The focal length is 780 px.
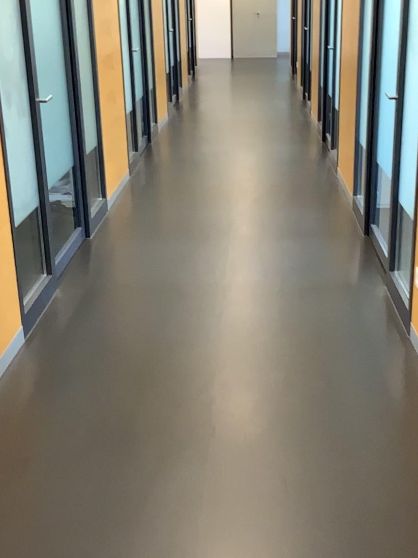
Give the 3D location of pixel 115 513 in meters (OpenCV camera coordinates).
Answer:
(-0.29, 0.73, 2.51)

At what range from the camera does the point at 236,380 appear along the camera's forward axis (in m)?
3.27

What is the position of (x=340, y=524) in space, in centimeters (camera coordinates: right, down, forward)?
(40, 74, 241)

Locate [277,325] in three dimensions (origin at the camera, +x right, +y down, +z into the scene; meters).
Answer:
(0.33, 0.22, 3.79)

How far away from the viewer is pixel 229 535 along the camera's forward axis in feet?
7.82

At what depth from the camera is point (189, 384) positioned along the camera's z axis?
3.26 m

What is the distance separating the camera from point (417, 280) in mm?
3325

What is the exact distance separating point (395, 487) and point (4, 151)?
6.72 feet

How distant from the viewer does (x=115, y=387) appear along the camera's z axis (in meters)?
3.25

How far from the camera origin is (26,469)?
108 inches

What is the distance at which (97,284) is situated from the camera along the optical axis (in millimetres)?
4352

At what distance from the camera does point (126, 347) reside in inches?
142

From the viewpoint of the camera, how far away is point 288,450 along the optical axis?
279 centimetres
